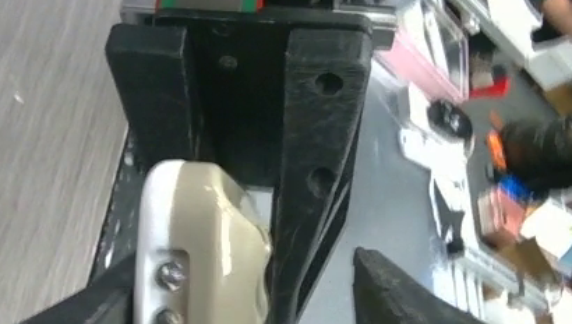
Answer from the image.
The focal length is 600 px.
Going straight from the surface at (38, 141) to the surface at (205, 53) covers 0.35 meters.
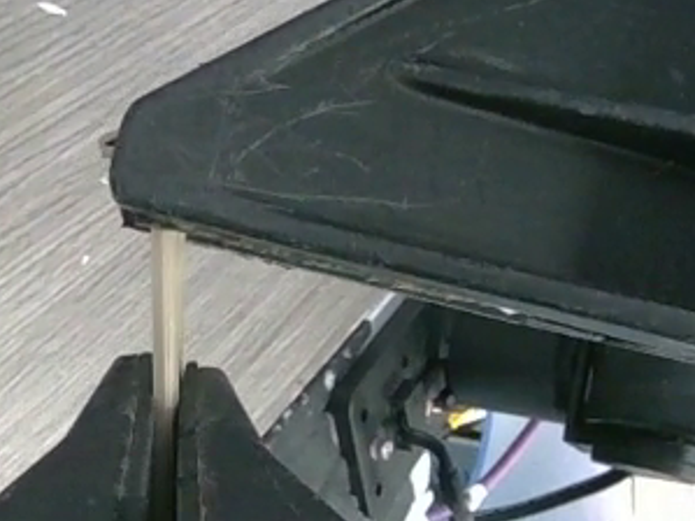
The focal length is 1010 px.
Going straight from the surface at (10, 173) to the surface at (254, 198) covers 0.16 meters.
